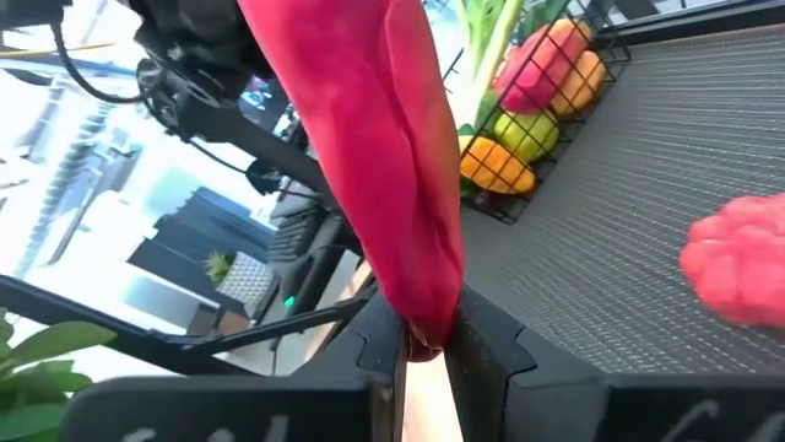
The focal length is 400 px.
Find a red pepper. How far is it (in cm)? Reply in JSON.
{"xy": [347, 48], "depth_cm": 6.6}
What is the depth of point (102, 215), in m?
4.327
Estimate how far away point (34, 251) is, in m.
4.156
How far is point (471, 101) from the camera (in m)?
0.555
